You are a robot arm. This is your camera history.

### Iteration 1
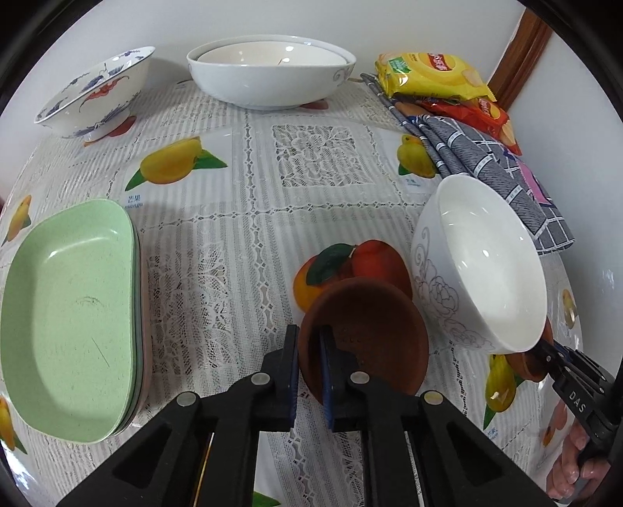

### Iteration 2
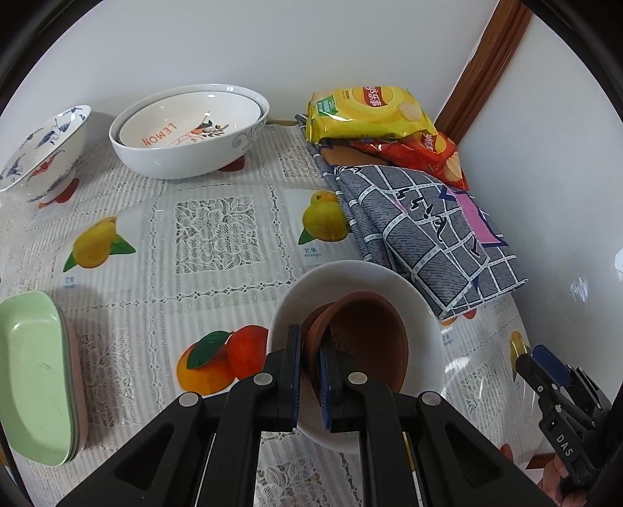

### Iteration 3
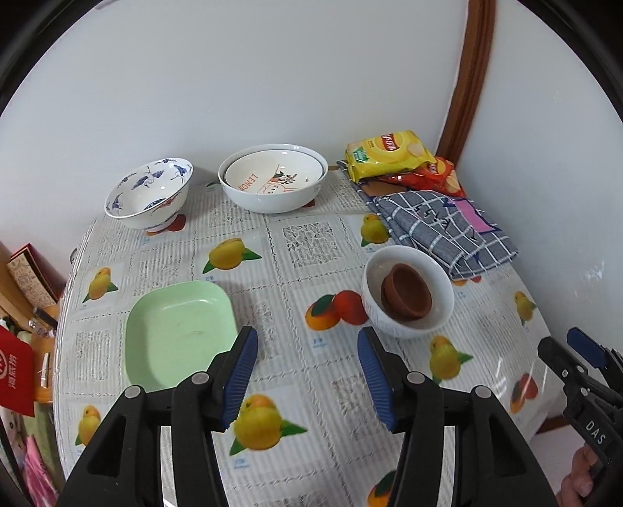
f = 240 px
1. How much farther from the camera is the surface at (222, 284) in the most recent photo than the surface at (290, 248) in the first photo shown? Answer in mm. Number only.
163
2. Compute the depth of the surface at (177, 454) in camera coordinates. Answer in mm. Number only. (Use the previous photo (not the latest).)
41
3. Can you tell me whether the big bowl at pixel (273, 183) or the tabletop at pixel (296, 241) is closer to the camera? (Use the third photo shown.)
tabletop
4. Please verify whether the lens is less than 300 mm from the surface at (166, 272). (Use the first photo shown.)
yes
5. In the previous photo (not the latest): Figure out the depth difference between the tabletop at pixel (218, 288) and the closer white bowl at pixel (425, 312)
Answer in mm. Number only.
29
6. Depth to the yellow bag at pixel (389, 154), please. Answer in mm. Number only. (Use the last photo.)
422
